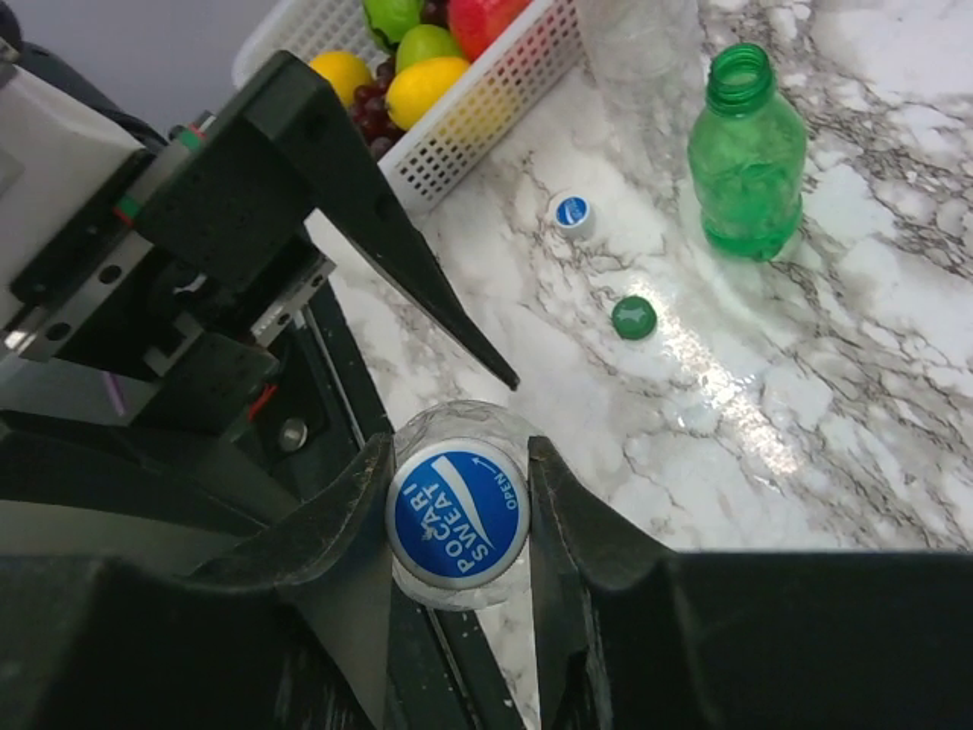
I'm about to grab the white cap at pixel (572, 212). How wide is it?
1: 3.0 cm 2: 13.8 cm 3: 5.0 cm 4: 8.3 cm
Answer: 1
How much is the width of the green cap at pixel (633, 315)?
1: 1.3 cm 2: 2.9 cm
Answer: 2
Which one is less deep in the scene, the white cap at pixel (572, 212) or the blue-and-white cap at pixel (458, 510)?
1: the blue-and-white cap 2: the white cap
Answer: 1
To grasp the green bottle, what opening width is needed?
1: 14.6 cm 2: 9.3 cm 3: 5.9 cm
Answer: 3
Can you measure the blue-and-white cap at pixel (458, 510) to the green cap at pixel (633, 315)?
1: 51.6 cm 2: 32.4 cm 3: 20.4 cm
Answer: 2
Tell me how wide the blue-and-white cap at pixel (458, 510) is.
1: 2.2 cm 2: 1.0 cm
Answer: 1
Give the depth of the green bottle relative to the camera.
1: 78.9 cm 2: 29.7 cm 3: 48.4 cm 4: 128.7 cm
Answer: 2
